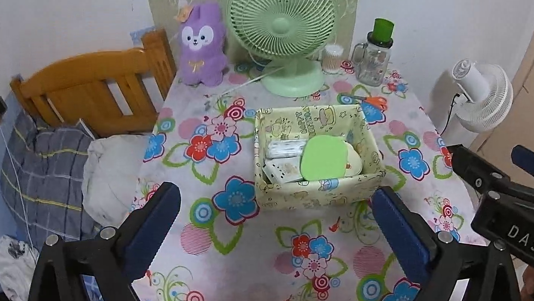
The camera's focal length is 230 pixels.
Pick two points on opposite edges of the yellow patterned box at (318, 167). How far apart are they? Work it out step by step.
Physical size ≈ 17.4 cm
Opposite edges: (315, 105), (321, 205)
Apparent size = √((321 - 315)² + (205 - 105)²) = 100 px
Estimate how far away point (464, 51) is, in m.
0.685
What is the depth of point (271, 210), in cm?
36.7
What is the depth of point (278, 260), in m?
0.315
